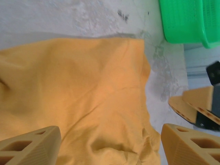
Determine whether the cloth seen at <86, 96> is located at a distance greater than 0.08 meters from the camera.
Yes.
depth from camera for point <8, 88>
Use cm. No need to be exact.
Around 11 centimeters.
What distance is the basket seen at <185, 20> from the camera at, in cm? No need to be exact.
Around 30 centimeters.
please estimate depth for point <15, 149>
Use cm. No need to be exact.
Around 7 centimeters.
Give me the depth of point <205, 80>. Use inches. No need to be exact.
Around 20 inches.
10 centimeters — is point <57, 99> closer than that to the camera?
No.
